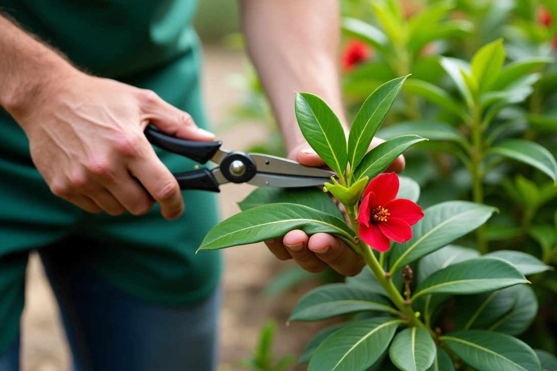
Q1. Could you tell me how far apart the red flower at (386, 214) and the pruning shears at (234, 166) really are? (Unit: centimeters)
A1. 15.3

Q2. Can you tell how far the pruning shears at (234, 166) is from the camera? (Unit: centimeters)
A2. 69.7

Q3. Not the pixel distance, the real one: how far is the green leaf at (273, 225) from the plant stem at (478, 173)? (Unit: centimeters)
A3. 31.2

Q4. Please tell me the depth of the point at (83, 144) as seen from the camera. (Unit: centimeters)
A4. 64.6

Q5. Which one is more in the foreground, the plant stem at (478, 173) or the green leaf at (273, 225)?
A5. green leaf

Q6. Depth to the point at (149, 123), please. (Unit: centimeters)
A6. 69.2

